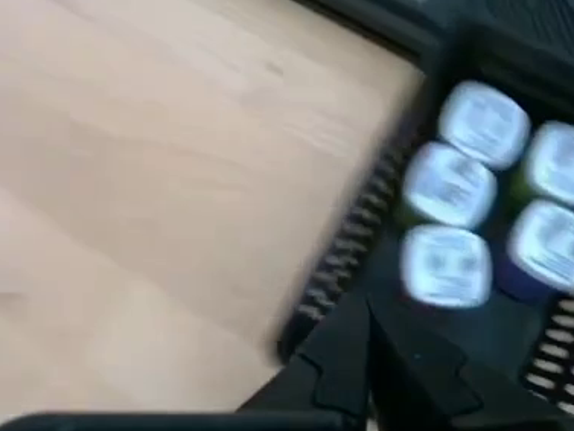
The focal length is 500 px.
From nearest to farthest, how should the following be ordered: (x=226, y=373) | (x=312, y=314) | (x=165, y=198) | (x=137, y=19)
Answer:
(x=312, y=314), (x=226, y=373), (x=165, y=198), (x=137, y=19)

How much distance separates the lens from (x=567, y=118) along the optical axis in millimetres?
200

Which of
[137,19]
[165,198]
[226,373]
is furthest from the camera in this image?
[137,19]

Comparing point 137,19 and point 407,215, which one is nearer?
point 407,215

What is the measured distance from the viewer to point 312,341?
0.078 metres

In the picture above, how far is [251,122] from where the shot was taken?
24.8cm

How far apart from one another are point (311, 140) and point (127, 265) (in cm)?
10.6

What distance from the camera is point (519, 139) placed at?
0.651 ft

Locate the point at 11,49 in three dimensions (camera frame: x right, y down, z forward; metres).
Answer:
(-0.144, -0.087, 0.267)

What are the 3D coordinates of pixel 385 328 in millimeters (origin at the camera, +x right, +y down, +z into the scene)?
(17, 20, 84)

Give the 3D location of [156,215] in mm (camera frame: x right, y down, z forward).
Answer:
(-62, 0, 239)

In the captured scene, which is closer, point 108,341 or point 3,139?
point 108,341

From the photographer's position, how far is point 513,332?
20.6cm

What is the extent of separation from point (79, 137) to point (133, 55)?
0.051 meters

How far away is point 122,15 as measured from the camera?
269mm

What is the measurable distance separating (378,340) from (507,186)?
150 mm

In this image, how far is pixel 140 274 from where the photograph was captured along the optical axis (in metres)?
0.232

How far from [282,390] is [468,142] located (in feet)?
0.531

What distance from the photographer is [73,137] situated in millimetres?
252

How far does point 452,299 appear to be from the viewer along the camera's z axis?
6.96 inches

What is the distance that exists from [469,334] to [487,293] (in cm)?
2.0

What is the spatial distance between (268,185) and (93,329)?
0.104 m

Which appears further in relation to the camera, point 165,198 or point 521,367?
point 165,198
